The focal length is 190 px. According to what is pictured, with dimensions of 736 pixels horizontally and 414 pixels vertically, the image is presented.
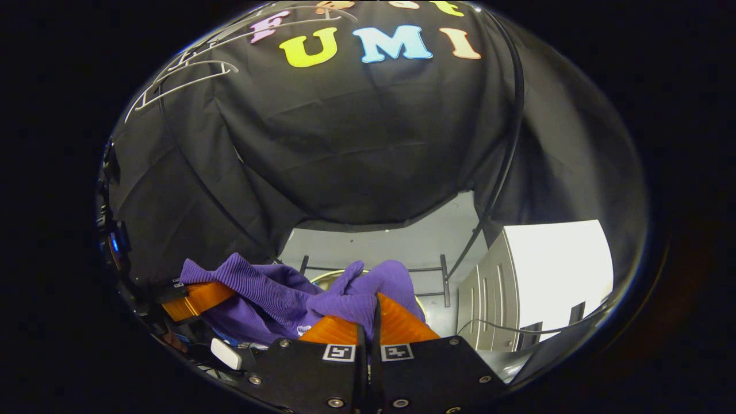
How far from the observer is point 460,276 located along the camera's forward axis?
85.2 cm

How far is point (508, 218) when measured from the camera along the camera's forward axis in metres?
0.863

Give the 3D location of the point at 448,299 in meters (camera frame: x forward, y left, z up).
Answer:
(0.781, -0.405, -0.508)

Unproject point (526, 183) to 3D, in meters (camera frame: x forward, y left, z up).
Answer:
(0.696, -0.827, 0.169)

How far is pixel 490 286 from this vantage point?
416 mm

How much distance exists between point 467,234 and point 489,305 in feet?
2.444

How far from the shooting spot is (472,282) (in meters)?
0.591

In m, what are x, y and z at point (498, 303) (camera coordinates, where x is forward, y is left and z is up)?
(0.332, -0.335, -0.269)

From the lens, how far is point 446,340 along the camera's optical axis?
0.063 metres

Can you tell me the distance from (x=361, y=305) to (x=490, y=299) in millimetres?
503

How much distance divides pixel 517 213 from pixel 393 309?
1.062 meters

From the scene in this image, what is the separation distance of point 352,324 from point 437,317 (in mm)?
892

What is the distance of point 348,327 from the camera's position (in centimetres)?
9.1

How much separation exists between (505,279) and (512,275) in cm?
4.0

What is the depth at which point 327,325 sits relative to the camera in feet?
0.296

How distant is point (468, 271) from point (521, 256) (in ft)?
2.043

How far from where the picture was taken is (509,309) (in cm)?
26.8

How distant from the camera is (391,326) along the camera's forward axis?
8.9 centimetres
